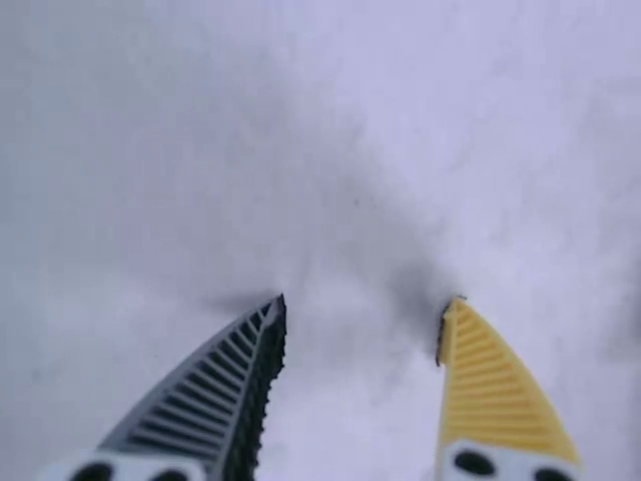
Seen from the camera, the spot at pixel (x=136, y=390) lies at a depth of 14 cm.
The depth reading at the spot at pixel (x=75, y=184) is 11 cm.
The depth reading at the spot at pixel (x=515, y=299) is 13 cm.
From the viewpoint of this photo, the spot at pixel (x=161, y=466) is 7 cm away.
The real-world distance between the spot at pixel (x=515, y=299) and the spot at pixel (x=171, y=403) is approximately 9 cm.
